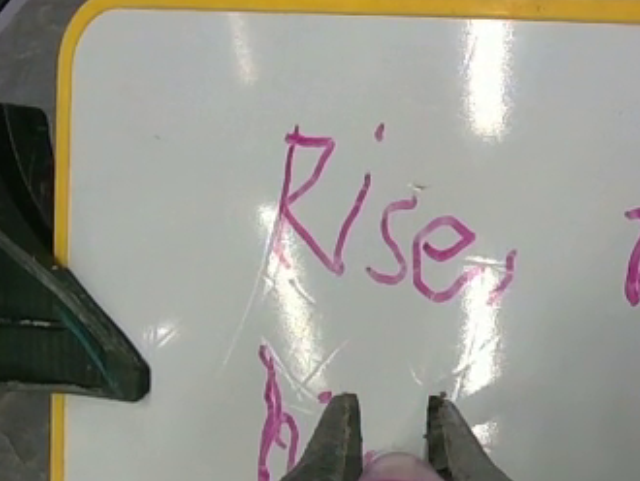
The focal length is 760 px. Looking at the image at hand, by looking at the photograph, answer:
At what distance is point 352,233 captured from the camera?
0.720 feet

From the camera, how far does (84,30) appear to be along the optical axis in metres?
0.27

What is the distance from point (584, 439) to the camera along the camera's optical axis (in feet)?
0.60

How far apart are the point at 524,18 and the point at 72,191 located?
0.545 feet

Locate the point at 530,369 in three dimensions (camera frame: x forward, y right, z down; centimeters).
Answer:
(19.1, 5.5, 3.3)

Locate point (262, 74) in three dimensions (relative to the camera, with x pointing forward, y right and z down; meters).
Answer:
(0.233, -0.016, -0.048)

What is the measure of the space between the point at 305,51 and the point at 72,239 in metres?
0.11

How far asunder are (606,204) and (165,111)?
0.14m

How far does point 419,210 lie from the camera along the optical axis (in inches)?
8.17

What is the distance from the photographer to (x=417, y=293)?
20.9 centimetres

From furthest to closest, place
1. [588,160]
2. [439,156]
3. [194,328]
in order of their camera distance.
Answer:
[194,328] > [439,156] > [588,160]

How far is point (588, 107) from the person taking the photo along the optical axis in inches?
7.16

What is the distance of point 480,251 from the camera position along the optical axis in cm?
19.8

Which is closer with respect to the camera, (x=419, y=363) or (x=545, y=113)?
(x=545, y=113)

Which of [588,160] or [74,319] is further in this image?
[74,319]

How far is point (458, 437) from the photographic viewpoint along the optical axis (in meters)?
0.12

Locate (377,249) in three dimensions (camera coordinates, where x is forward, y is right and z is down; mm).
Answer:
(215, 17, 3)

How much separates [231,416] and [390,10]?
0.436 feet

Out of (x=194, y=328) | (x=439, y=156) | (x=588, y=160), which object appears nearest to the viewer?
(x=588, y=160)

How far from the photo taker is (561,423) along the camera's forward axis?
18.6 cm

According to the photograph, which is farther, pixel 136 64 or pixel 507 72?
pixel 136 64

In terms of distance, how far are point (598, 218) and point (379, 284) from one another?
0.06 meters

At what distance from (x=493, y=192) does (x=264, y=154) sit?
0.241 ft
